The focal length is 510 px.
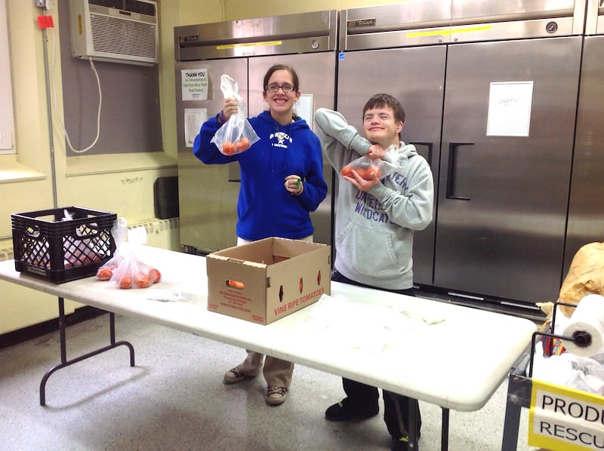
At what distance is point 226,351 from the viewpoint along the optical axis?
2.85 metres

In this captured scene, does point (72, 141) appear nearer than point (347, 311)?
No

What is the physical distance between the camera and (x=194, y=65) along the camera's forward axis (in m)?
3.57

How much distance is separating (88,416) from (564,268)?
2.46 meters

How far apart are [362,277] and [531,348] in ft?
2.90

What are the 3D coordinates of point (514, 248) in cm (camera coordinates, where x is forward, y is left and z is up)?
(279, -117, -13)

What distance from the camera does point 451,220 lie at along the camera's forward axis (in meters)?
2.93

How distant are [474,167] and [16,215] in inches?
88.6

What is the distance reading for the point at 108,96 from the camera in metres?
3.51

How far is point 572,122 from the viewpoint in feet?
8.46

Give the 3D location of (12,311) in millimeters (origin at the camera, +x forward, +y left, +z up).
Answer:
(2877, 1646, -487)

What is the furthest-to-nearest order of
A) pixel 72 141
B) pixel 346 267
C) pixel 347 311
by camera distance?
pixel 72 141 > pixel 346 267 > pixel 347 311

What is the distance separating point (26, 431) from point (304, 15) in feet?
8.61

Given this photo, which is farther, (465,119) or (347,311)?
(465,119)

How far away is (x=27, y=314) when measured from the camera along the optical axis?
9.68 feet

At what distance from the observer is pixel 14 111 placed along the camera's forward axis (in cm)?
304

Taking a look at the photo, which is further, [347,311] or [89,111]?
[89,111]

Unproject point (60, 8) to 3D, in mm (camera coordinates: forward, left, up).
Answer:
(3139, 1501, 1346)

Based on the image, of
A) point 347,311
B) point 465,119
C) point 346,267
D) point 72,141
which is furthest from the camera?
point 72,141

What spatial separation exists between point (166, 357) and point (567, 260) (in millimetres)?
2225

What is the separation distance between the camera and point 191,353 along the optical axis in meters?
2.84

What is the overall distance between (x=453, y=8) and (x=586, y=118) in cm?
90

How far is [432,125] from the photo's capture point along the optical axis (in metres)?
2.89
